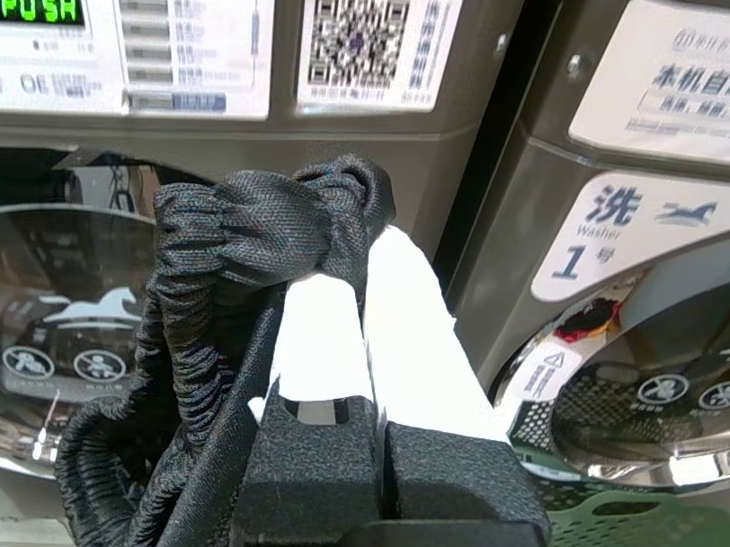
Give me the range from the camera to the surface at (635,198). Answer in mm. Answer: 486 mm.
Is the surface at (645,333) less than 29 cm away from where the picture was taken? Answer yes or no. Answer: No.
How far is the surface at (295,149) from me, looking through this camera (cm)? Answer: 43.3 cm.
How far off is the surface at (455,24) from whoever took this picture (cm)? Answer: 38.5 cm.
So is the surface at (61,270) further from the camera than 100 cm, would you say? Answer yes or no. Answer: No.
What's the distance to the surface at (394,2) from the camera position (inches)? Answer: 14.4 in.
